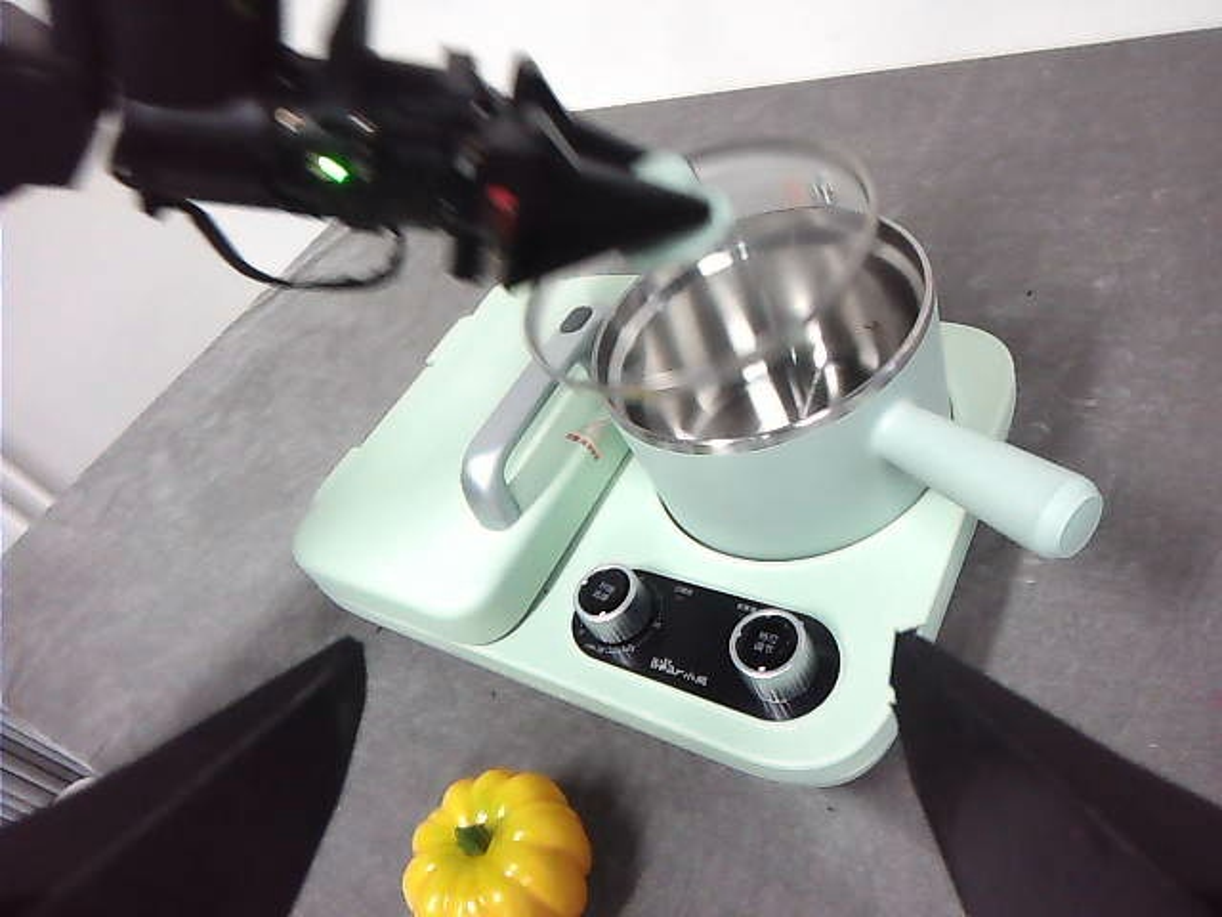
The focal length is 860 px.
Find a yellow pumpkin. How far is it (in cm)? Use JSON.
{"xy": [503, 849], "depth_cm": 36.7}
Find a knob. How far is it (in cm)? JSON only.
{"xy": [770, 644], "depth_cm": 35.4}
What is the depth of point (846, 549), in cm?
39.3
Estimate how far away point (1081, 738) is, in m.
0.089
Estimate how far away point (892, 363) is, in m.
0.338
